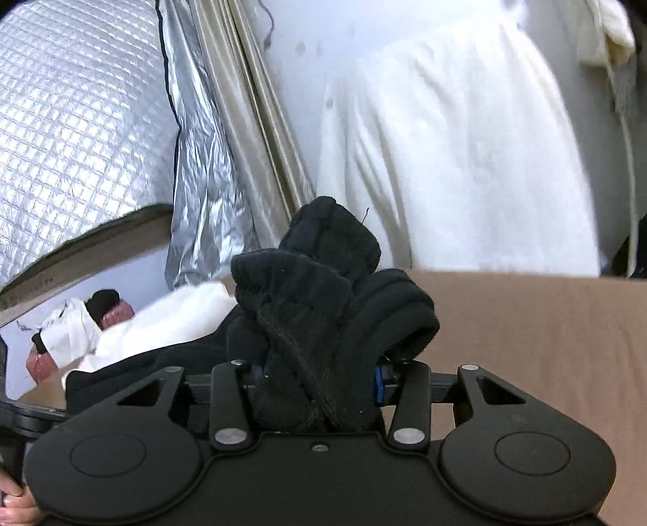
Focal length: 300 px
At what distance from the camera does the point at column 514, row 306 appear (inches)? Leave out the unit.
14.8
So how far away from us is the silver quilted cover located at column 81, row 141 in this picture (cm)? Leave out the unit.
76.6
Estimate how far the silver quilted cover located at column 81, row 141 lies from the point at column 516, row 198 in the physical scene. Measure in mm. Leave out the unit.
1374
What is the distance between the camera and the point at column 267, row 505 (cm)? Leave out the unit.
4.0
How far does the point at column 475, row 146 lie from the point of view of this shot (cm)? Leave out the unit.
57.2
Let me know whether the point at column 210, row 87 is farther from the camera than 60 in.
No.
